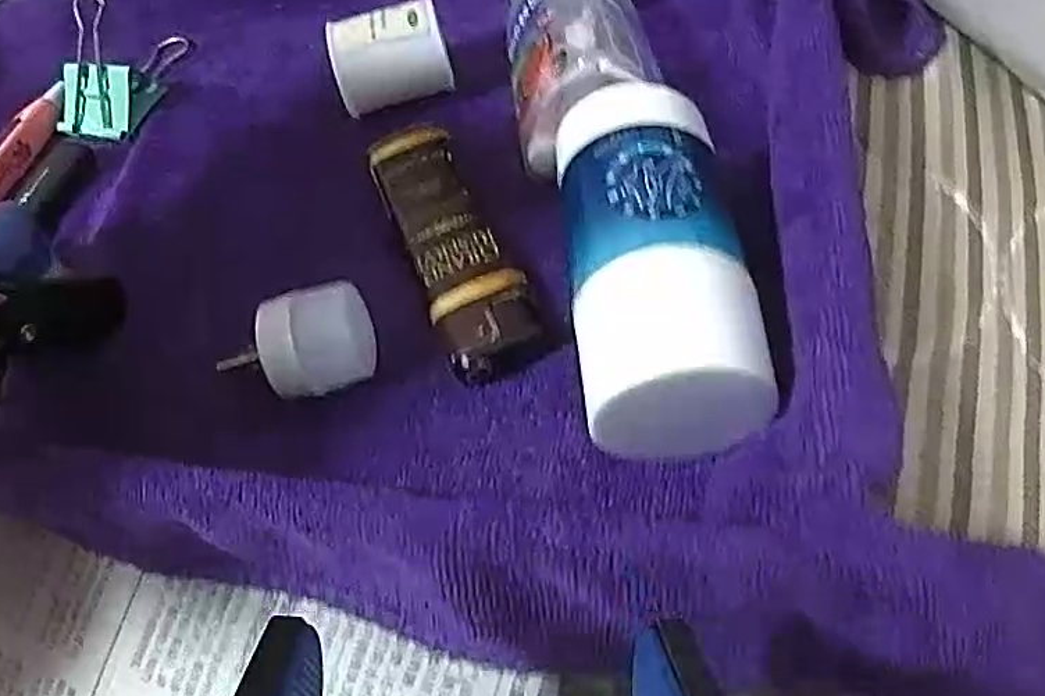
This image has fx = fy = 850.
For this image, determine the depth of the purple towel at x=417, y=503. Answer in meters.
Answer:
Approx. 0.14 m.
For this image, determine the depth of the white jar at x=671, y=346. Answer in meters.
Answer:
Approx. 0.14 m.
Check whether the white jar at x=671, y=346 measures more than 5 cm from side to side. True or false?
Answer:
False.
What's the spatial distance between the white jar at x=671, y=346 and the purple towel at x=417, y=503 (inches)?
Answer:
Approx. 2 in.
